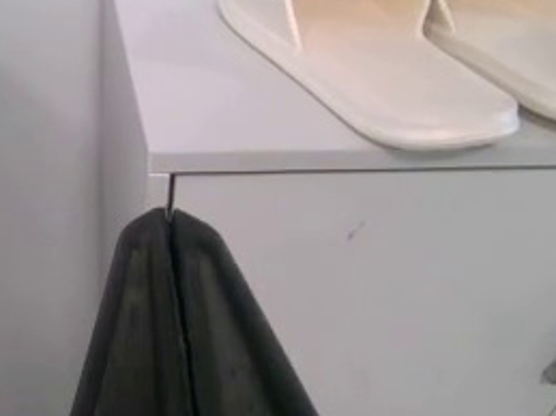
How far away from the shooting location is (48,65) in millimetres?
566

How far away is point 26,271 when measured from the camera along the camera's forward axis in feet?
2.22

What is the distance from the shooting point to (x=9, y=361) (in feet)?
2.43

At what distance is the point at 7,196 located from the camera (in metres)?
0.62
